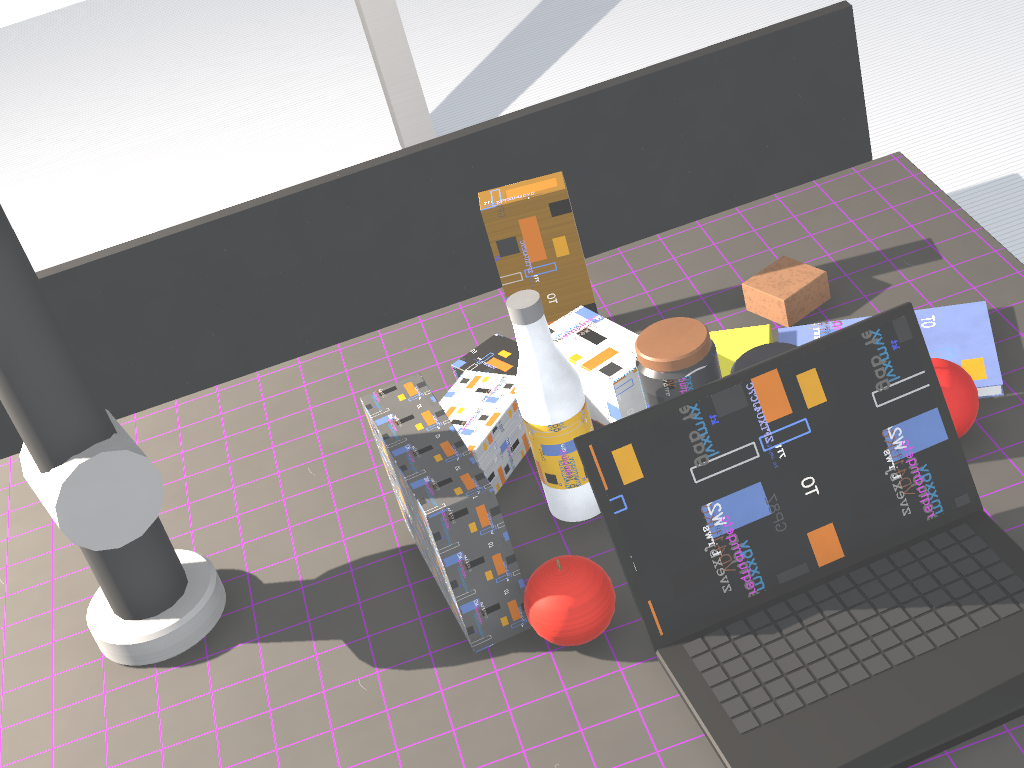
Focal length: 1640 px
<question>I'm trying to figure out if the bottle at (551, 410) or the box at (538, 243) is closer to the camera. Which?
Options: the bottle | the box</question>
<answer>the bottle</answer>
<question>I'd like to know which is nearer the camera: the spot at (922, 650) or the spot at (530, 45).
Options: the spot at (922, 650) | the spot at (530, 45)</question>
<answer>the spot at (922, 650)</answer>
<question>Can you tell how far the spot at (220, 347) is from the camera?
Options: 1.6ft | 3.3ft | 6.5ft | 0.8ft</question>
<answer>6.5ft</answer>
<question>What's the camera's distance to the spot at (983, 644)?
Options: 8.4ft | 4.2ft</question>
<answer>4.2ft</answer>
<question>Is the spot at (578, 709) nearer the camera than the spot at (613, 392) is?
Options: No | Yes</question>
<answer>Yes</answer>
